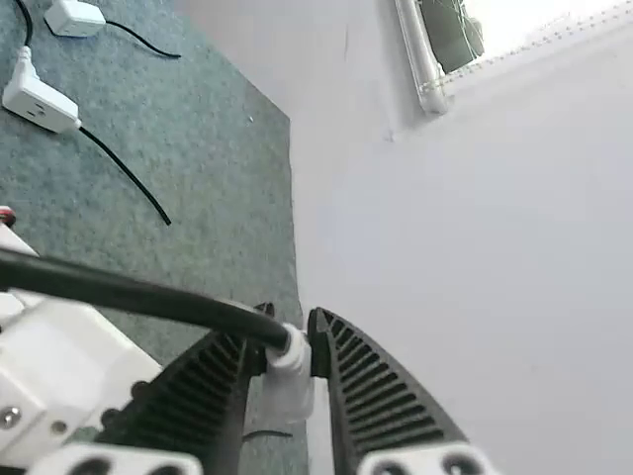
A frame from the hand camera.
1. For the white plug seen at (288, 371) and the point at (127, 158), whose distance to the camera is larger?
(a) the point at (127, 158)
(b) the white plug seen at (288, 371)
(a) the point at (127, 158)
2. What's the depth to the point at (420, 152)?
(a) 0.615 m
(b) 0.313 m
(a) 0.615 m
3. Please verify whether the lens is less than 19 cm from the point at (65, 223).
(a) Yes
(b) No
(b) No
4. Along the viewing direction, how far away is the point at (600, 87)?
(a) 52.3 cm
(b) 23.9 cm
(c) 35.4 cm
(a) 52.3 cm
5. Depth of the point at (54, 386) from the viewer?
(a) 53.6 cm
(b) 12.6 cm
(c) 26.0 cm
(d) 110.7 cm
(b) 12.6 cm
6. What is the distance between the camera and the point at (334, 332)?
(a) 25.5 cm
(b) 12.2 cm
(b) 12.2 cm
